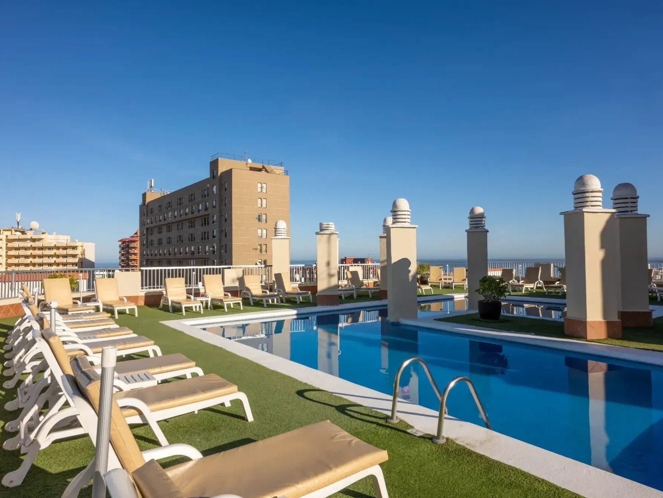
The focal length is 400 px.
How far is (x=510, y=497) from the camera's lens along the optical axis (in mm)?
2534

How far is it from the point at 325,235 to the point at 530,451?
1215 centimetres

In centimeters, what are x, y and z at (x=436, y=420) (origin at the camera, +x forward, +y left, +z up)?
(386, -101, -165)

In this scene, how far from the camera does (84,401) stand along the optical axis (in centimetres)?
225

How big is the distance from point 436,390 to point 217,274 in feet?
36.6

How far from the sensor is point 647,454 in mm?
3759

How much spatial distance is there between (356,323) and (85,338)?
720 cm

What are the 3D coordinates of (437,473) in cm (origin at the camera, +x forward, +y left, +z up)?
(285, -75, -160)

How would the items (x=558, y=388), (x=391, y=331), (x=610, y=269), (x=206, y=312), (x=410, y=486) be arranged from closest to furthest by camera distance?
(x=410, y=486) → (x=558, y=388) → (x=610, y=269) → (x=391, y=331) → (x=206, y=312)

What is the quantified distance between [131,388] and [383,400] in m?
2.57

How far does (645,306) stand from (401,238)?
591 centimetres

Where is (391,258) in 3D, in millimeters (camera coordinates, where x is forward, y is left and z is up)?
(11014, -1637, -272)

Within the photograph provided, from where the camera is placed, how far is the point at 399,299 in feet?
36.6

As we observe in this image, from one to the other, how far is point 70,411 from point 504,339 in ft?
26.7

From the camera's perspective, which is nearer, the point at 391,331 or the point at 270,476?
the point at 270,476

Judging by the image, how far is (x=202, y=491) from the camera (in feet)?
6.20

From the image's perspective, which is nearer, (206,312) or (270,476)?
(270,476)

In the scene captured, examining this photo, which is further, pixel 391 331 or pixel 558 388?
pixel 391 331

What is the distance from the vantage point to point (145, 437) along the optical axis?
11.9ft

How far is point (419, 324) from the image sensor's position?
10.4 meters

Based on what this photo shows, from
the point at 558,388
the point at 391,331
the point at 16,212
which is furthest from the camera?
the point at 16,212

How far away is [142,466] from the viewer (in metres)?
1.46

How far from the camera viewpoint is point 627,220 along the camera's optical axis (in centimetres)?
959
